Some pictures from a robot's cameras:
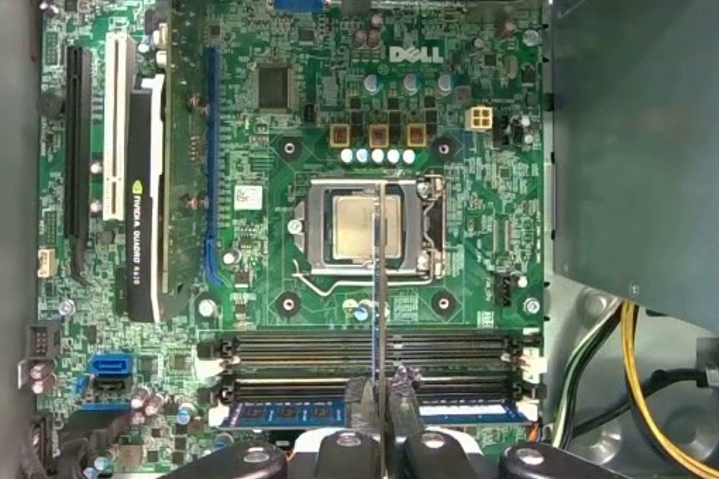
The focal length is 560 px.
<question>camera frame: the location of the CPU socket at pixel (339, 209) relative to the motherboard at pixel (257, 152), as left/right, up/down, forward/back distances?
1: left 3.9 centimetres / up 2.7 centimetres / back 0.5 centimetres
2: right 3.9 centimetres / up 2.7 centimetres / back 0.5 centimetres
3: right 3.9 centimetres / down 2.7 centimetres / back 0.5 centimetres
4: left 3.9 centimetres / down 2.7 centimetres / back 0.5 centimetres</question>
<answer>3</answer>
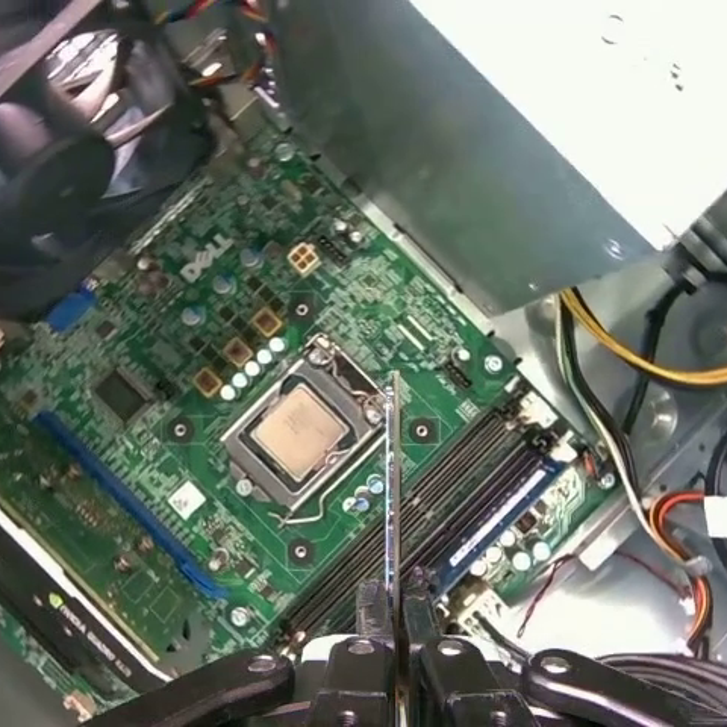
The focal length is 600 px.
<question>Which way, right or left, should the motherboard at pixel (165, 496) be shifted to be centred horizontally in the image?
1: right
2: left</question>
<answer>1</answer>
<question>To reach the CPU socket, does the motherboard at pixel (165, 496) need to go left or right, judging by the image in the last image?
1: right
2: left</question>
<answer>1</answer>
